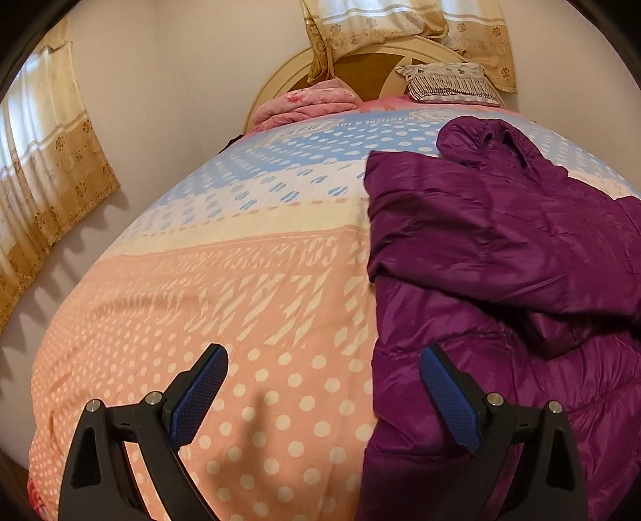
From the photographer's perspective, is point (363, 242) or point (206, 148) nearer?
point (363, 242)

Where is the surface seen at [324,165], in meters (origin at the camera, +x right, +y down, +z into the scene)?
(0.008, -0.208, 0.436)

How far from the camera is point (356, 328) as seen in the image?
172 mm

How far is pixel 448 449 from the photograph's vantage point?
0.254ft

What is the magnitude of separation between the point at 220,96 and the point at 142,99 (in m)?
0.643

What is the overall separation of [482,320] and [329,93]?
1337mm

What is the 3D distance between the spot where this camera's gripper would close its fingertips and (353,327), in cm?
4.9

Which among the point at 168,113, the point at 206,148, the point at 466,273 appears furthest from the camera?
the point at 206,148

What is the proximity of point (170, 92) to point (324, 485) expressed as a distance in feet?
7.704

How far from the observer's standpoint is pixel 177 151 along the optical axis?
155.5 centimetres

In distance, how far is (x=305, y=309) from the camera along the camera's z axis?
19.6 centimetres

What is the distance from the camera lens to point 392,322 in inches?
5.58

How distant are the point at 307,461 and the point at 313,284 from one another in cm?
14.2

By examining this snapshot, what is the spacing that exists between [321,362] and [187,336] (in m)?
0.133

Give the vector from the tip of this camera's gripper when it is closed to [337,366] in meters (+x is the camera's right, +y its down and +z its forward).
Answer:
(0.011, 0.025, 0.023)

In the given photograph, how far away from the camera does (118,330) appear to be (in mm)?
232

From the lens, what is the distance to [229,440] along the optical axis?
0.126 m

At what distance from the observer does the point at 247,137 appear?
1144 mm

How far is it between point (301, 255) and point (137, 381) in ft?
0.693

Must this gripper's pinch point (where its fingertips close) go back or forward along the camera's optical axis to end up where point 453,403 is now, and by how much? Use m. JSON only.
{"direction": "back", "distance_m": 0.059}

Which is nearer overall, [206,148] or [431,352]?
[431,352]

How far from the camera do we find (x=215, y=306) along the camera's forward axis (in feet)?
0.731

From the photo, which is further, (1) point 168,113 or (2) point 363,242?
(1) point 168,113

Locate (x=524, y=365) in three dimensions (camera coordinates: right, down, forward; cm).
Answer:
(11.7, 5.2, 9.9)

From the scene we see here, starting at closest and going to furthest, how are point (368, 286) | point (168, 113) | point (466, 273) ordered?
point (466, 273) → point (368, 286) → point (168, 113)

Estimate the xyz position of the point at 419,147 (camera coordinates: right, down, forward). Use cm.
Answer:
(20.3, -26.2, 43.0)

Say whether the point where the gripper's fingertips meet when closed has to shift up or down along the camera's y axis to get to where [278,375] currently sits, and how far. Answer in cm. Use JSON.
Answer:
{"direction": "down", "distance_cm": 3.3}
